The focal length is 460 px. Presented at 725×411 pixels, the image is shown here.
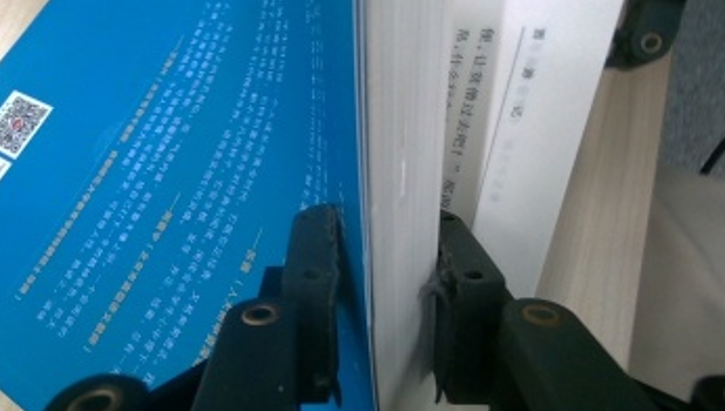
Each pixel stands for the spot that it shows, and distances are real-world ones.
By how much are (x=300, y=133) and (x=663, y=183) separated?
21.2 cm

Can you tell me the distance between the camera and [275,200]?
202 millimetres

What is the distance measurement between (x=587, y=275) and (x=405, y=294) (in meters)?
0.137

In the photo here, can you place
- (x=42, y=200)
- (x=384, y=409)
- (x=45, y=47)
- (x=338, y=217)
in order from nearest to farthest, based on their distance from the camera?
(x=384, y=409)
(x=338, y=217)
(x=42, y=200)
(x=45, y=47)

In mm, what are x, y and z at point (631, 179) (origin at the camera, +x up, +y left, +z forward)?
(12, -119, 210)

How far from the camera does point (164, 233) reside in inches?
7.77

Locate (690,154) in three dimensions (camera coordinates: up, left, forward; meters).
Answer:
(0.103, -0.660, 0.966)

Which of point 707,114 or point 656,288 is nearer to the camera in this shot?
point 656,288

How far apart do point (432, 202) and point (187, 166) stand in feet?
0.508

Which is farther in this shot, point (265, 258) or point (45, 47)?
point (45, 47)

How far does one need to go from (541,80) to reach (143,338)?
0.589 feet

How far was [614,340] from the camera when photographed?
0.610 ft

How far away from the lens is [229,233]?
0.647 ft

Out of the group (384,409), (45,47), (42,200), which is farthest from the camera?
(45,47)

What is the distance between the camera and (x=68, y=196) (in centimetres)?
20.4

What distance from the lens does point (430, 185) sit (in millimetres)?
86

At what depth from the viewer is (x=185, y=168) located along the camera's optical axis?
207 millimetres

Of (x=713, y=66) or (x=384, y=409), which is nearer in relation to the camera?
(x=384, y=409)

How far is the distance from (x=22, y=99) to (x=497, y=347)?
26.0 cm

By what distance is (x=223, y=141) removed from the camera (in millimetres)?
211

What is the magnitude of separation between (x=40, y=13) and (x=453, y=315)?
284mm

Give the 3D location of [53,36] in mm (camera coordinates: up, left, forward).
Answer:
(93, 169, 235)

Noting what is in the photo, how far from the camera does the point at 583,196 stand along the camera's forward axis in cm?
20.8
